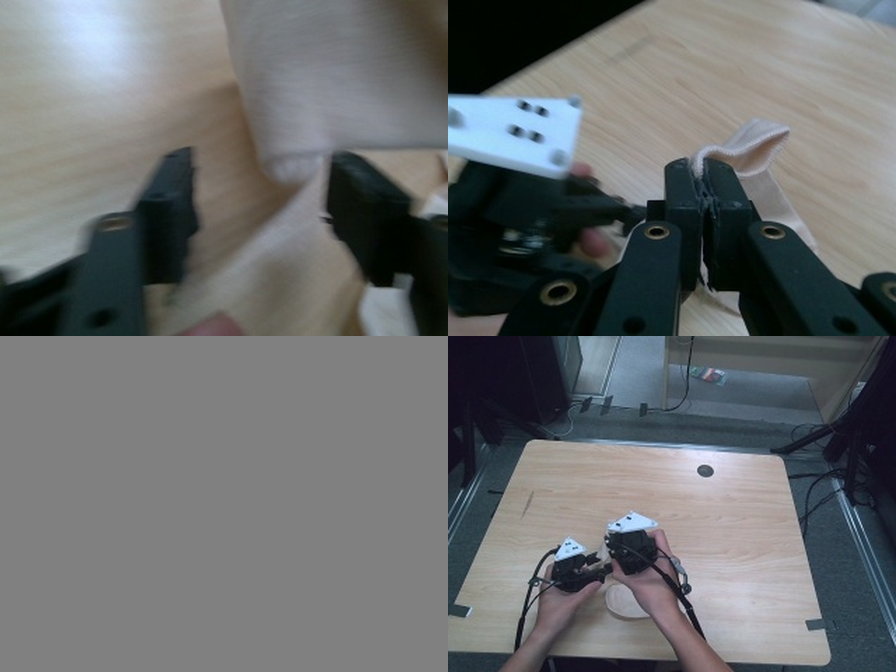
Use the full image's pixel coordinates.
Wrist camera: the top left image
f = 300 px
Operator: If you measured straight from pixel [257, 62] to pixel [107, 45] with a ruler, what would you get? Reply in plain English.
Robot: Roughly 100 millimetres.
Operator: Pixel [24, 172] to pixel [163, 132], how far? Reply in plain English.
Robot: About 55 millimetres, straight-line.
Operator: What depth does the camera see pixel [32, 55] at? Reply in plain English.
Robot: It's roughly 144 millimetres from the lens.
Operator: Give the depth of pixel [24, 172] relative to the camera. Reply in plain English.
Robot: 111 millimetres, roughly.
Operator: Camera distance of pixel [163, 132]? Reply in plain English.
Robot: The camera is 137 millimetres from pixel [163, 132].
Operator: what is distance of pixel [107, 45] to the camera
Reply in plain English.
Robot: The depth is 161 millimetres.
